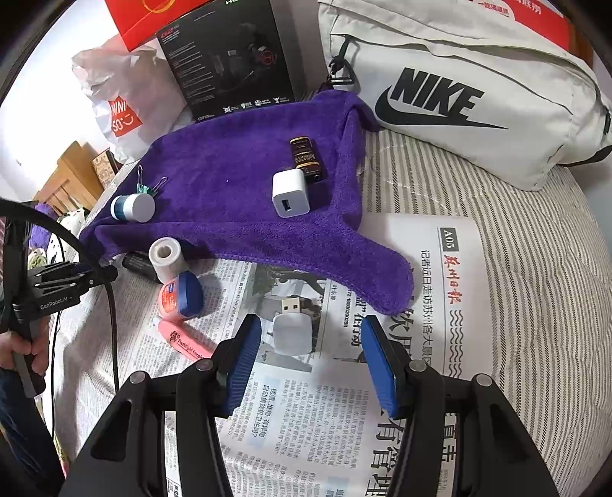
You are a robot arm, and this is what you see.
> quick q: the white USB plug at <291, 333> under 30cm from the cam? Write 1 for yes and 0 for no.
1
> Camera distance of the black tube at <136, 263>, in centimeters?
19.3cm, roughly.
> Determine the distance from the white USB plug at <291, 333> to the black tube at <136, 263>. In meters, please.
0.184m or so.
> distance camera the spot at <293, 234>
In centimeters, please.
Maybe 14.1cm.
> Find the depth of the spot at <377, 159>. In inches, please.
It's roughly 8.7in from the lens.
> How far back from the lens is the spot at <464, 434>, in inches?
It's 1.8in away.
